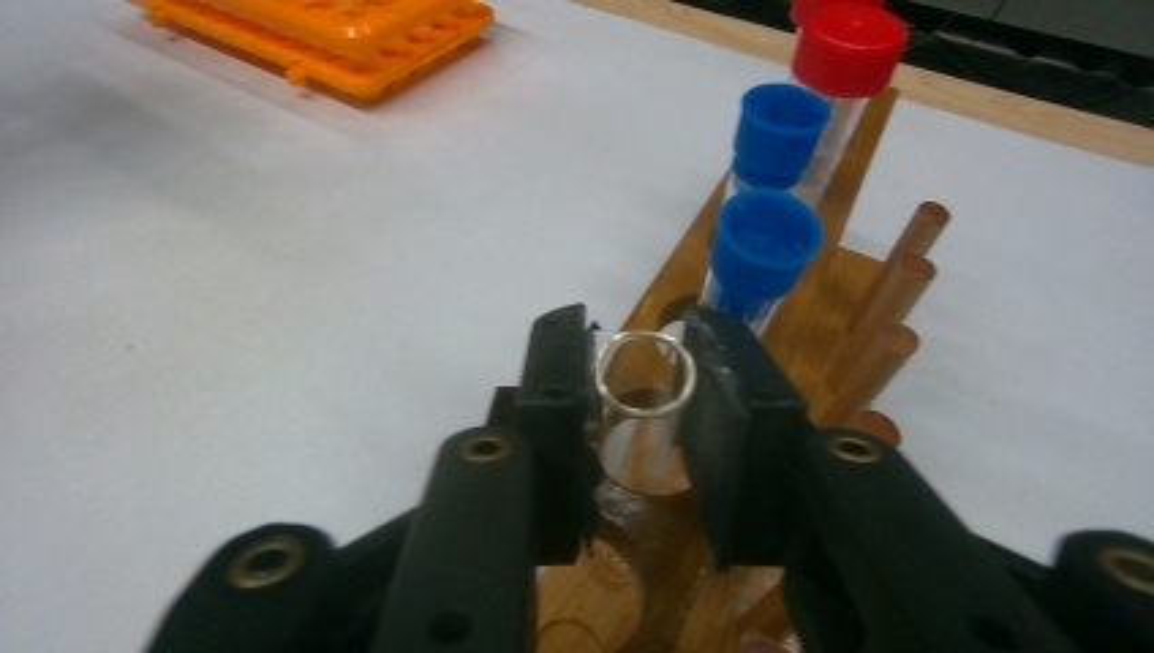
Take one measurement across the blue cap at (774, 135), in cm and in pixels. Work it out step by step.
Real size ≈ 1.4 cm
Edges: (739, 132), (817, 140)
Size in pixels = √((817 − 739)² + (140 − 132)²) = 78 px
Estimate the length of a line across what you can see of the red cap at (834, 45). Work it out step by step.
Real size ≈ 2.0 cm
Edges: (801, 34), (894, 65)
Size in pixels = √((894 − 801)² + (65 − 34)²) = 98 px
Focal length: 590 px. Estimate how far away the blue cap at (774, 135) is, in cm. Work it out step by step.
Depth = focal length × real size ÷ size in pixels = 590 × 1.4 ÷ 78 = 10.6 cm
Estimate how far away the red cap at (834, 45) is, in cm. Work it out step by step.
Depth = focal length × real size ÷ size in pixels = 590 × 2.0 ÷ 98 = 12.0 cm
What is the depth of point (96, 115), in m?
0.33
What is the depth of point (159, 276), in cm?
25.2
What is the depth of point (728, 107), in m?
0.35
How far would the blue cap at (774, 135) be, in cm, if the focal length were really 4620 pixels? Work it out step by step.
Depth = focal length × real size ÷ size in pixels = 4620 × 1.4 ÷ 78 = 82.9 cm
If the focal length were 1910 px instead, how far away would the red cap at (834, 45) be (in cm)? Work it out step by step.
Depth = focal length × real size ÷ size in pixels = 1910 × 2.0 ÷ 98 = 39.0 cm
